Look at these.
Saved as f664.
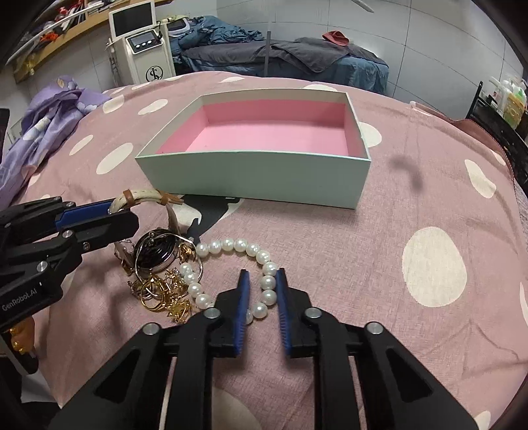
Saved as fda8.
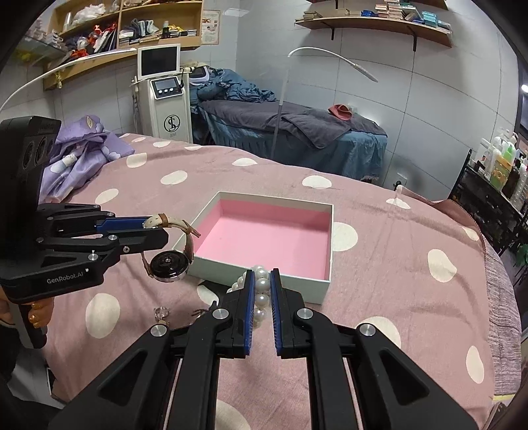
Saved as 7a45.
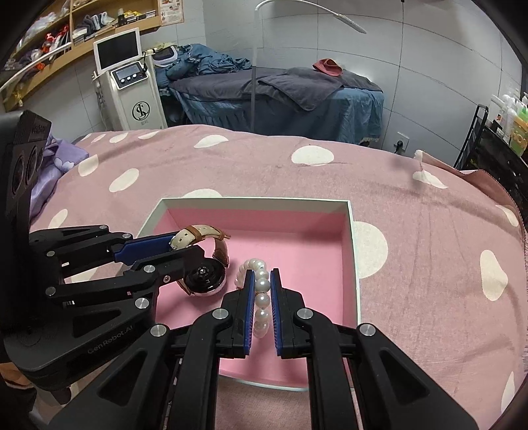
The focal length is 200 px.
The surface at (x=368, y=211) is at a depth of 22 centimetres.
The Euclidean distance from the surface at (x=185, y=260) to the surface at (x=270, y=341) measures 9 centimetres.
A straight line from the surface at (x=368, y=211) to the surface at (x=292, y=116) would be 60 centimetres long.
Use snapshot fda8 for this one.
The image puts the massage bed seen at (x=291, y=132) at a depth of 85 centimetres.
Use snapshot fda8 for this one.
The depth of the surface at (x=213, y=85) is 154 centimetres.
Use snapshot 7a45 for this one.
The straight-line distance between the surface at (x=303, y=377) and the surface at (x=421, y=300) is 12 centimetres.
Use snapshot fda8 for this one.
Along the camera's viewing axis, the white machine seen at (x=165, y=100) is 113 centimetres out.
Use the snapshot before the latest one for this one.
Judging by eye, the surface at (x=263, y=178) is 46 centimetres from the camera.
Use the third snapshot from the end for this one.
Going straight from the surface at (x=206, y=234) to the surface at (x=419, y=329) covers 17 centimetres.
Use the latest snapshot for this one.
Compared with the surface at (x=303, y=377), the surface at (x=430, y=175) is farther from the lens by 12 centimetres.
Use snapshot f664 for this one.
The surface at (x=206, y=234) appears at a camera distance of 15 centimetres.
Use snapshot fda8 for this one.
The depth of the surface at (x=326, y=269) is 26 centimetres.
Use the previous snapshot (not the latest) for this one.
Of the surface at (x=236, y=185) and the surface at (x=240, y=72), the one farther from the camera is the surface at (x=240, y=72).
